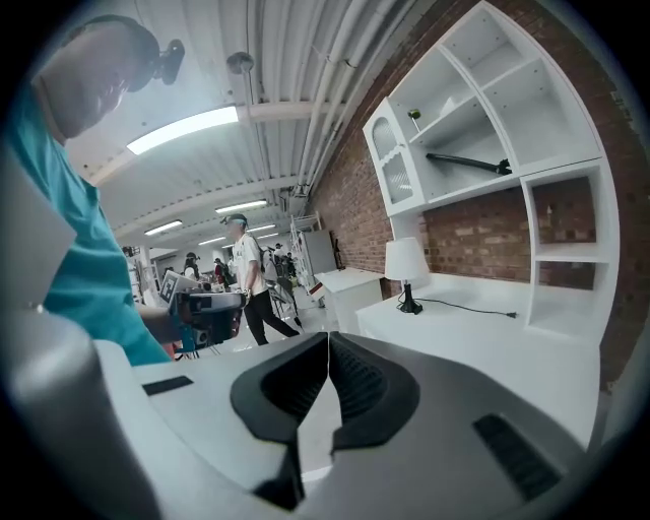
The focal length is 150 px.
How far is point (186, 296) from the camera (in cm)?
19.2
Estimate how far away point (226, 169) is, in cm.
219.3
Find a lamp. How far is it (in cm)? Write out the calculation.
Pixel: (404, 255)
Endpoints: (385, 275), (427, 275)
Apparent size = 427 − 385 = 42 px
Physical size ≈ 18.6 cm
Distance from the camera = focal length × physical size / apparent size = 150 × 18.6 / 42 = 66.4 cm
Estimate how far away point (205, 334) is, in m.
0.217
